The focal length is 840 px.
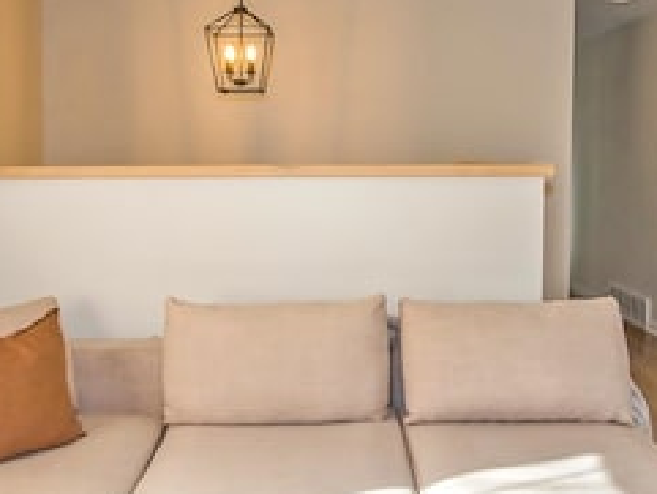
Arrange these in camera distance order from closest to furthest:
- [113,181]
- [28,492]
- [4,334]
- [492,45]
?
1. [28,492]
2. [4,334]
3. [113,181]
4. [492,45]

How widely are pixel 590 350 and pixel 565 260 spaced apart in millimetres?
2667

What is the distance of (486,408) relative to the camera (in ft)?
9.00

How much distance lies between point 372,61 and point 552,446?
3044mm

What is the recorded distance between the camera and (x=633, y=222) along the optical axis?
6537 millimetres

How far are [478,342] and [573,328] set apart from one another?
33 cm

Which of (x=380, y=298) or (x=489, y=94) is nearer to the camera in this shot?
(x=380, y=298)

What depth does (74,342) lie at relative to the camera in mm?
3053

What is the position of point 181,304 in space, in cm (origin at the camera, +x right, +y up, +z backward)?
(-50, -19, -288)

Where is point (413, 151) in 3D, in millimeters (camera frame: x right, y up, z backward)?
(518, 597, -5109)

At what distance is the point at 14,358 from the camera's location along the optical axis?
247 centimetres

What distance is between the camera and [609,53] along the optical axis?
6884mm

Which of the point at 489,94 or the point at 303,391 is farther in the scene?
the point at 489,94

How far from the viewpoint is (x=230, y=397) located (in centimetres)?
275

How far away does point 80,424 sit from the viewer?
2.66m

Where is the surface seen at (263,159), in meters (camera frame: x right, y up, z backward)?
(-0.40, 0.54, -5.08)

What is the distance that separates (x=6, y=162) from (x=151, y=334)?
1759 millimetres

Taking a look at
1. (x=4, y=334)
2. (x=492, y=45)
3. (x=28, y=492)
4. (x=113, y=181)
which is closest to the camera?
(x=28, y=492)

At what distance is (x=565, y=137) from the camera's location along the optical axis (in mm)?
5141

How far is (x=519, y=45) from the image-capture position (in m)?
5.05

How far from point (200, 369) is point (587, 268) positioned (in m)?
5.51

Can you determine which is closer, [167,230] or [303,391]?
[303,391]

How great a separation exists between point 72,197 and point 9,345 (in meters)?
0.90
